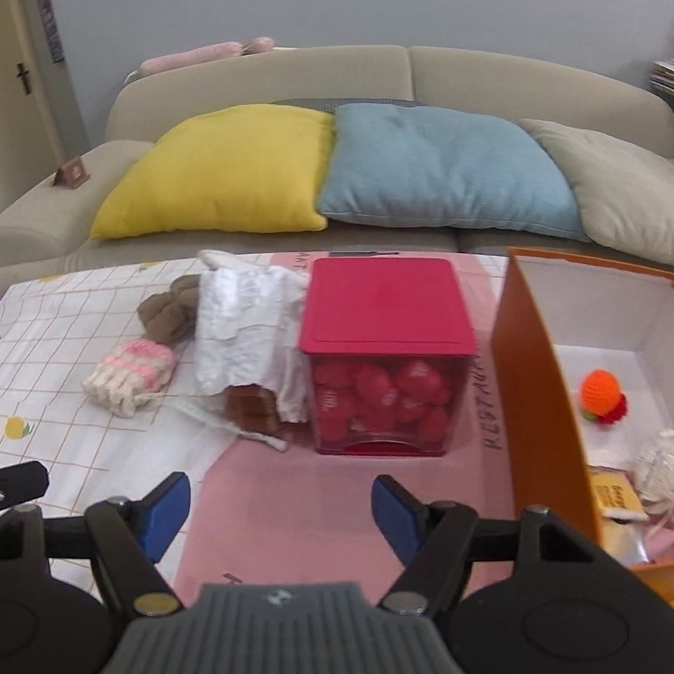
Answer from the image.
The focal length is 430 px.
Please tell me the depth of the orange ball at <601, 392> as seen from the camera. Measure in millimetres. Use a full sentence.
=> The orange ball at <601, 392> is at a depth of 303 millimetres.
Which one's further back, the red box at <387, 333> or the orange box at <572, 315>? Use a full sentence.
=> Looking at the red box at <387, 333> and the orange box at <572, 315>, the one further back is the orange box.
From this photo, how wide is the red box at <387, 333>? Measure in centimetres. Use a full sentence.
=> A gripper closing on the red box at <387, 333> needs an opening of about 10.9 centimetres.
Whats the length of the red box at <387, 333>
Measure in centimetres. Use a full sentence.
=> At its longest, the red box at <387, 333> measures roughly 16.1 centimetres.
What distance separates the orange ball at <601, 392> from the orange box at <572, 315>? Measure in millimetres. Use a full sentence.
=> The distance separating the orange ball at <601, 392> and the orange box at <572, 315> is roughly 99 millimetres.
